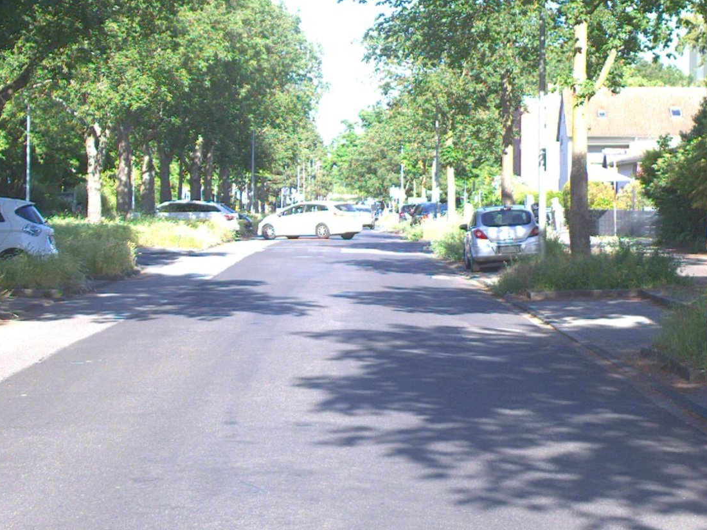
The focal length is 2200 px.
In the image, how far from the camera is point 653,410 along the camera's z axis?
17.7m

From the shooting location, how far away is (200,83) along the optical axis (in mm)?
72851

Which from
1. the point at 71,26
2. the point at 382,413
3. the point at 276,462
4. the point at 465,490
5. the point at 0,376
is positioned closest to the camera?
the point at 465,490

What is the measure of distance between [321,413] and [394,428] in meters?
0.88

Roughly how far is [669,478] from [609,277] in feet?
76.2

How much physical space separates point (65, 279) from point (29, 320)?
650 cm

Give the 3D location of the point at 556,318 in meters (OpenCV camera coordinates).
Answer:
(2.86, 0.75, 31.11)

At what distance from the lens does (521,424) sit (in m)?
15.7

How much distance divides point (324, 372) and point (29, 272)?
15943 millimetres

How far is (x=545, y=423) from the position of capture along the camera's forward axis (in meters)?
16.0

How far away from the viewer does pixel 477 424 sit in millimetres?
15549

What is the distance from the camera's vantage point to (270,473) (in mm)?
12487

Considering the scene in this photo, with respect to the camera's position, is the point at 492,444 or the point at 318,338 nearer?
the point at 492,444

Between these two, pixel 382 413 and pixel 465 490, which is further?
pixel 382 413

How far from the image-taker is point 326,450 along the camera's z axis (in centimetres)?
1376

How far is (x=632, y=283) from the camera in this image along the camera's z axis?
35475mm

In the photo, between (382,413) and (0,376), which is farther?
(0,376)

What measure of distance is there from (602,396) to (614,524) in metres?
7.64

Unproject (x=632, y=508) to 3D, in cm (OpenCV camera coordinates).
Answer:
(144, 125, 1141)

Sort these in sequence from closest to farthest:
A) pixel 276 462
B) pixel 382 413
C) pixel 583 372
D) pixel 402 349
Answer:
pixel 276 462
pixel 382 413
pixel 583 372
pixel 402 349

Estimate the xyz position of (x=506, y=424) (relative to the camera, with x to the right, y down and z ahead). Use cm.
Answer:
(109, 113, 1568)

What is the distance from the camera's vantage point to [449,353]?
23291mm

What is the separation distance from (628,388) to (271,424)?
18.3ft
